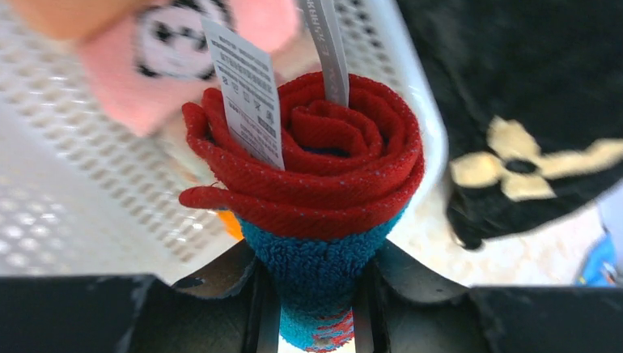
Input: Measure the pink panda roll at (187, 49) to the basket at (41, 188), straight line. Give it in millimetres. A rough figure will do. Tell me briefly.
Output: Close to 142 mm.
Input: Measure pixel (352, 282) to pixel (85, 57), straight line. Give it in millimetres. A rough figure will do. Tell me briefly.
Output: Close to 190 mm.
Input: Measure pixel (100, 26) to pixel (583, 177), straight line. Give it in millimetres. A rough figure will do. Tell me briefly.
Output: Close to 394 mm.
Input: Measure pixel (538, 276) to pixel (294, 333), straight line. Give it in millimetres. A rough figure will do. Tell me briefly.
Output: Close to 655 mm.
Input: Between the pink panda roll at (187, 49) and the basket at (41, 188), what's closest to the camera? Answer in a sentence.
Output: The pink panda roll is nearer the lens.
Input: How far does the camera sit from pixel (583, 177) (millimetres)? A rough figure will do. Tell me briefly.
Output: About 314 mm from the camera.
